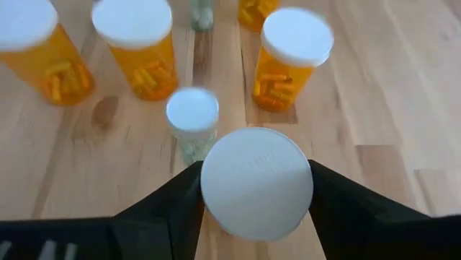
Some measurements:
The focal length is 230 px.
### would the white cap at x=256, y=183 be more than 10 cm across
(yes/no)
no

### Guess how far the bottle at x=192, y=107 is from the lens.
roughly 11.7 cm

